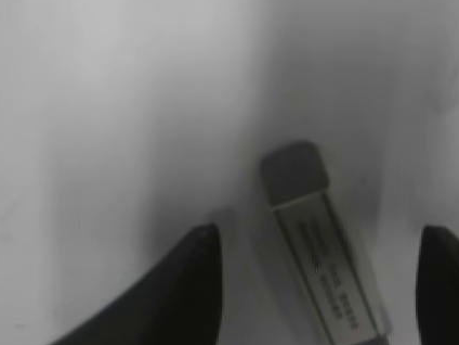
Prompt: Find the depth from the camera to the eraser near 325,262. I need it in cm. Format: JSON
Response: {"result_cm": 13}

